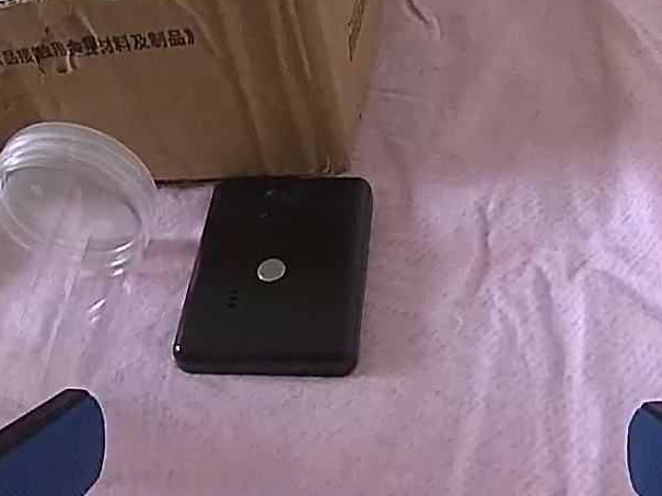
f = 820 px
- Would the cardboard box @ (217, 77) be cut away before the middle if you cropped the photo bit by bit from its left side?
- yes
- If someone looks at a mirrored copy of this photo, which side, right or left, should they search for the cardboard box @ (217, 77)?
- right
